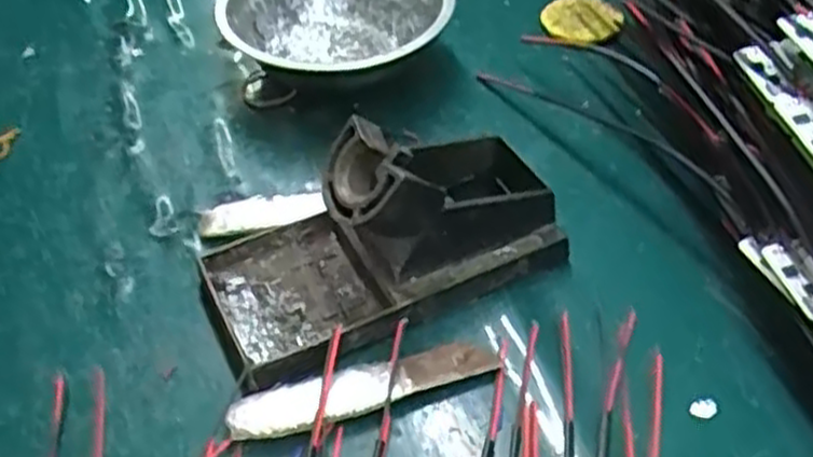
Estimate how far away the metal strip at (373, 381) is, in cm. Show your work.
Edge pixels: (226, 426), (494, 353)
Physical size ≈ 10.7 cm
Size in the image = sqrt((494 - 226)^2 + (426 - 353)^2) = 278 px
Focal length ≈ 850 px
Depth = focal length * physical size / size in the image = 850 * 10.7 / 278 = 32.7 cm
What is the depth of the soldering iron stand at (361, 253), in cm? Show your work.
Edge pixels: (212, 327), (543, 181)
Physical size ≈ 15.0 cm
Size in the image = sqrt((543 - 212)^2 + (327 - 181)^2) = 362 px
Depth = focal length * physical size / size in the image = 850 * 15.0 / 362 = 35.2 cm
